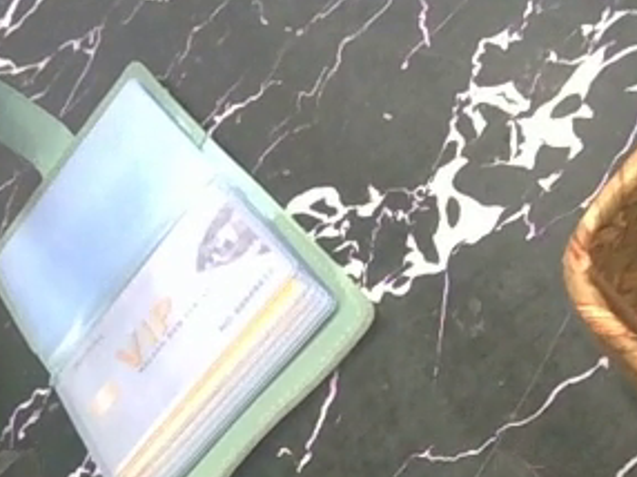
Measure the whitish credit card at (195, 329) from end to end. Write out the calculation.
Actual size ~ 9.1 cm
Edges: (87, 443), (279, 241)
Size in the image = sqrt((279 - 87)**2 + (443 - 241)**2) = 279 px
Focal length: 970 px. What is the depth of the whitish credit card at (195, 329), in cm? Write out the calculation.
Depth = focal length * actual size / size in the image = 970 * 9.1 / 279 = 31.6 cm
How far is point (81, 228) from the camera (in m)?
0.36
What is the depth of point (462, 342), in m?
0.27
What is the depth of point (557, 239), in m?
0.26
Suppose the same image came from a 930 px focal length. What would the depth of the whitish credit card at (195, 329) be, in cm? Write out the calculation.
Depth = focal length * actual size / size in the image = 930 * 9.1 / 279 = 30.3 cm
